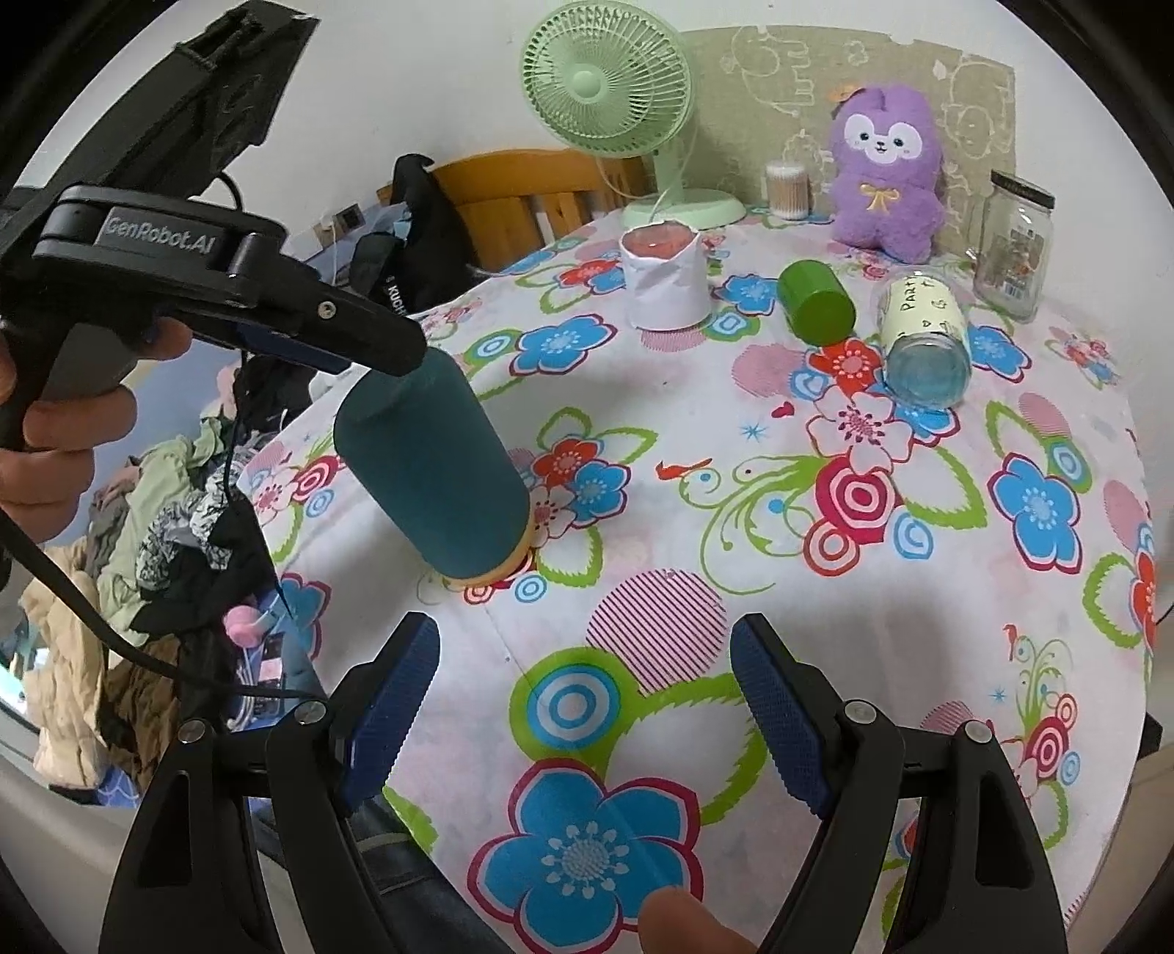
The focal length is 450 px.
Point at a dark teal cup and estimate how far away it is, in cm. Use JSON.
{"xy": [441, 470], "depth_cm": 16.9}
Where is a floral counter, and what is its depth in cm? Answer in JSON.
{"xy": [661, 514], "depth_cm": 22.6}
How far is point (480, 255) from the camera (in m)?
1.013
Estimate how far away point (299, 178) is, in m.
0.901
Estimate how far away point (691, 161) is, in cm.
53.1
